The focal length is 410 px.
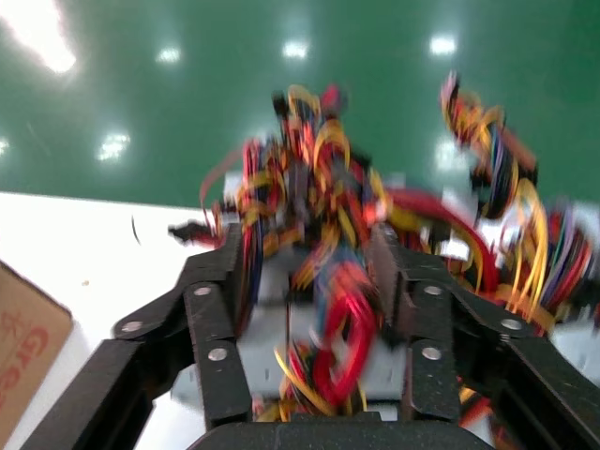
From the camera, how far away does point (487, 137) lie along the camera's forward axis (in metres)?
0.329

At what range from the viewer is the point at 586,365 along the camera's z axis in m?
0.266

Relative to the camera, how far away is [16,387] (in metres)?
0.419

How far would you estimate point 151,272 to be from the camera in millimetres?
543

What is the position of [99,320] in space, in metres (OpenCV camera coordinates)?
(-0.254, 0.121, 0.505)

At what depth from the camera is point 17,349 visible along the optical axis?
0.410 meters

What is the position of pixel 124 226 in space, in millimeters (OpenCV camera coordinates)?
(-261, 2, 594)

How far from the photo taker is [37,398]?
0.450 m

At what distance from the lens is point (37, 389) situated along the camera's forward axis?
0.453m

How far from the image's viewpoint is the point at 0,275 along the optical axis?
0.373 meters

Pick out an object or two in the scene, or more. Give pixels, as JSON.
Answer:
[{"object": "power supply", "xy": [256, 348]}]
